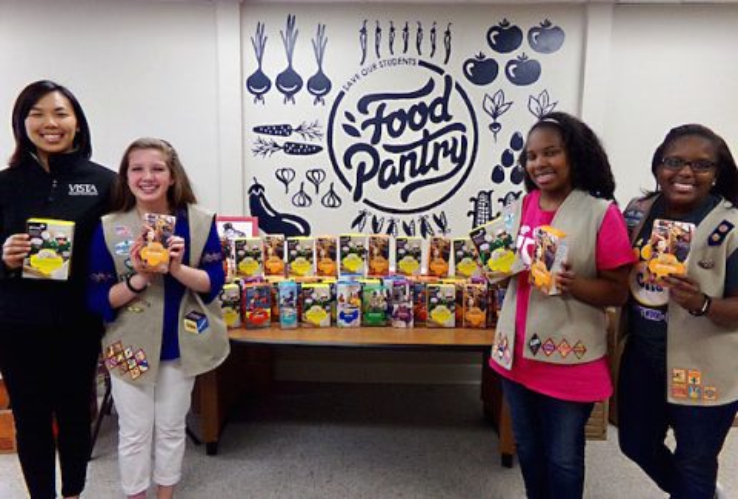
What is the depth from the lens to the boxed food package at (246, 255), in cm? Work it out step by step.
Opposite edges: (248, 238), (248, 278)
Real span across the view ≈ 20.1 cm
Span in pixels = 278 - 238 = 40 px
Focal length ≈ 530 px
Depth = focal length · real span / span in pixels = 530 · 20.1 / 40 = 266.3 cm
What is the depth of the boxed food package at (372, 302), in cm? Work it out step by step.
Opposite edges: (374, 279), (374, 326)
Real span across the view ≈ 22.9 cm
Span in pixels = 326 - 279 = 47 px
Depth = focal length · real span / span in pixels = 530 · 22.9 / 47 = 258.2 cm
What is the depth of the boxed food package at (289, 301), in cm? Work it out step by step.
Opposite edges: (287, 279), (288, 328)
Real span across the view ≈ 23.5 cm
Span in pixels = √((288 - 287)² + (328 - 279)²) = 49 px
Depth = focal length · real span / span in pixels = 530 · 23.5 / 49 = 254.2 cm
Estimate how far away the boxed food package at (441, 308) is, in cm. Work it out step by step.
Opposite edges: (441, 283), (441, 327)
Real span across the view ≈ 21.4 cm
Span in pixels = 327 - 283 = 44 px
Depth = focal length · real span / span in pixels = 530 · 21.4 / 44 = 257.8 cm
